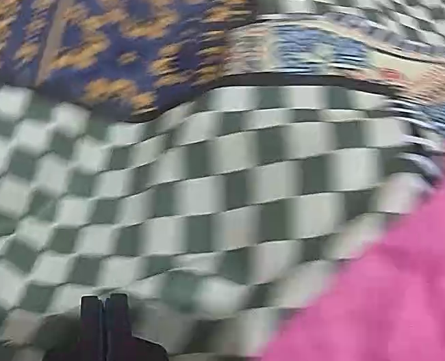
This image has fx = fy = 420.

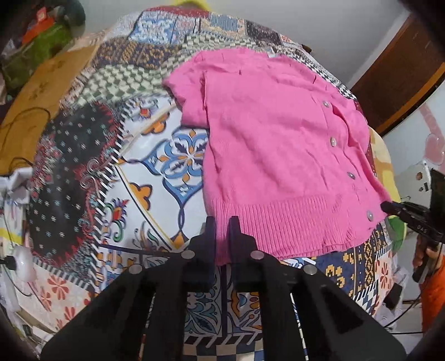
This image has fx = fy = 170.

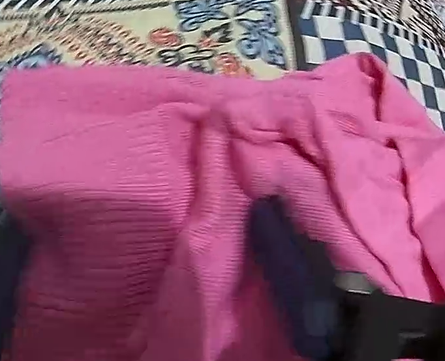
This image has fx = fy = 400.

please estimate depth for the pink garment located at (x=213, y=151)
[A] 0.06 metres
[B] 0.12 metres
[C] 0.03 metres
[B] 0.12 metres

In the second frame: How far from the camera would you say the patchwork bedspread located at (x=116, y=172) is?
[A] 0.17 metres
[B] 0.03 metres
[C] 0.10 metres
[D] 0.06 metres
[A] 0.17 metres

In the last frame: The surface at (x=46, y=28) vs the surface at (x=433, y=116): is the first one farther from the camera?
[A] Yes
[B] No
[B] No

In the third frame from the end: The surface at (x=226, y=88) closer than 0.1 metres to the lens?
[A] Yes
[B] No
[B] No

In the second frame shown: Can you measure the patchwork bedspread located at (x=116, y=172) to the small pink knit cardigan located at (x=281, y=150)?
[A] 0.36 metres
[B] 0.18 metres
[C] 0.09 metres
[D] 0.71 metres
[B] 0.18 metres

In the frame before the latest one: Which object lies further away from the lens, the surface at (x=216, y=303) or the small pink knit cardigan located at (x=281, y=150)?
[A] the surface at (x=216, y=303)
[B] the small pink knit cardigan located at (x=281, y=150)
[B] the small pink knit cardigan located at (x=281, y=150)

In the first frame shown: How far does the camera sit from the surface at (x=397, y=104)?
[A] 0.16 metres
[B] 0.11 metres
[A] 0.16 metres

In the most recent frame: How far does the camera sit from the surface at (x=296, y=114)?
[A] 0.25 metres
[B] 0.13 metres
[B] 0.13 metres

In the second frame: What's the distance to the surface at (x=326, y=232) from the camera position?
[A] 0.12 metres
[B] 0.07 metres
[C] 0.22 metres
[A] 0.12 metres

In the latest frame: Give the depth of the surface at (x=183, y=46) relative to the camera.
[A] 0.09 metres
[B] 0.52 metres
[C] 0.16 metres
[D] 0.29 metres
[C] 0.16 metres

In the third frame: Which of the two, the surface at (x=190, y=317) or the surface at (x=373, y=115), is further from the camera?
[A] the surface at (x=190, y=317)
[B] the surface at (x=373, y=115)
[B] the surface at (x=373, y=115)

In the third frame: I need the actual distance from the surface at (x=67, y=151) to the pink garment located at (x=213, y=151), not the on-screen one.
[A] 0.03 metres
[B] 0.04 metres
[B] 0.04 metres

